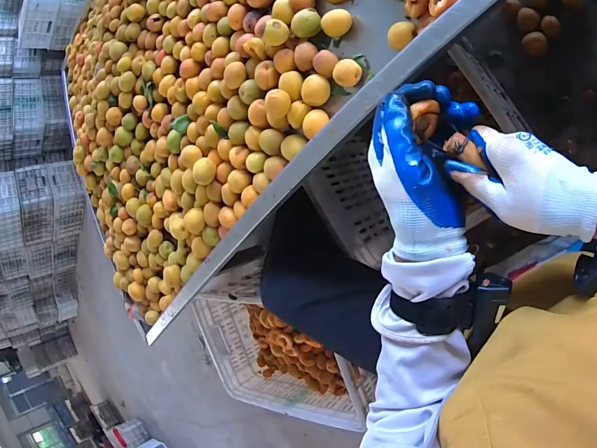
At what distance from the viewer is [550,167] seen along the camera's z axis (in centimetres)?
23.5

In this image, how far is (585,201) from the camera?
8.58 inches

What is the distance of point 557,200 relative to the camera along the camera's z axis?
0.229 metres

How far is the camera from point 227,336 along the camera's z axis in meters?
1.155

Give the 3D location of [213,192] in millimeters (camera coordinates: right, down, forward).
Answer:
(-142, -47, 615)

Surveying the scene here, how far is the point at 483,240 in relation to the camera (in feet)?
2.485

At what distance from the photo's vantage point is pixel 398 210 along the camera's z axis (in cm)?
29.6

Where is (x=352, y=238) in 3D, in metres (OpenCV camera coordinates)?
(0.097, 0.027, 0.677)

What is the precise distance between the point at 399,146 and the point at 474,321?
175 mm

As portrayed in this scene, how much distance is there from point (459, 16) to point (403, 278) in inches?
9.84

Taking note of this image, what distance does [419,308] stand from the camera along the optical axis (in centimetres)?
31.3

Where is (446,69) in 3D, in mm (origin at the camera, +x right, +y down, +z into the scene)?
(287, -313, 671)

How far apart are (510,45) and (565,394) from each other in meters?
0.689

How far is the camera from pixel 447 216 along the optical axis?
0.293 metres

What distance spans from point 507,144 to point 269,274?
0.431 meters

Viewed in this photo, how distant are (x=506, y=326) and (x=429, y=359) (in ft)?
0.253

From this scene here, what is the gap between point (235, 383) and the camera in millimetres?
1126

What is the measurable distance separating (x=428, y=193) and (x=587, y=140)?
0.549 metres
